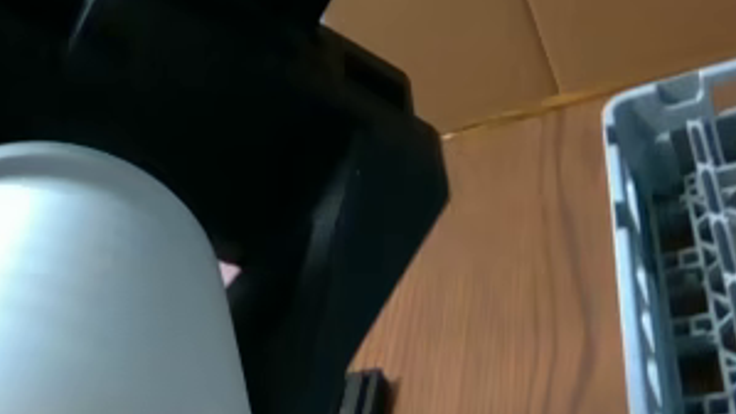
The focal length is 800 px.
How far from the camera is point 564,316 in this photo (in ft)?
2.058

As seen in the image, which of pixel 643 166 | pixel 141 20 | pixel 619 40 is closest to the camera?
pixel 141 20

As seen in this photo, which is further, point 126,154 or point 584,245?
point 584,245

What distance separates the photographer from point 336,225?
134 mm

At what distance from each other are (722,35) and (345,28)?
356 mm

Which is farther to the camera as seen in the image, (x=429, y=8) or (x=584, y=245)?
(x=429, y=8)

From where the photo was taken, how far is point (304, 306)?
12.9cm

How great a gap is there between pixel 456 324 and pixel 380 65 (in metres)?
0.526

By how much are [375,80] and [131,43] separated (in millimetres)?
50

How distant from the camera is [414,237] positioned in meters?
0.142

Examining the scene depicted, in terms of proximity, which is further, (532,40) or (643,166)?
(532,40)

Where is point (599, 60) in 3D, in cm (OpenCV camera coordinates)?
(22.4, -14.4, 83.3)

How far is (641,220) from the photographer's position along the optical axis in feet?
1.934

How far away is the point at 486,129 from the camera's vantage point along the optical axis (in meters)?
0.889

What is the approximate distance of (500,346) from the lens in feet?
2.069

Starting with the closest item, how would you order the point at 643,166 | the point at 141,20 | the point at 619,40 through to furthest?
the point at 141,20 → the point at 643,166 → the point at 619,40

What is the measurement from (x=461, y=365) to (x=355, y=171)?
512 mm

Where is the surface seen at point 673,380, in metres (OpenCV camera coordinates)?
(0.181, 0.105, 0.503)

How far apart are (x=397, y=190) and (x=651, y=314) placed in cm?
40.7

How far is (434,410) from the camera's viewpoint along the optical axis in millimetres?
604

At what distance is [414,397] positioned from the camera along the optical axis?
623 millimetres

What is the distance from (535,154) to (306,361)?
0.719 meters

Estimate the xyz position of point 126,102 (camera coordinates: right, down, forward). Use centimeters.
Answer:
(-4.0, -1.7, 12.9)
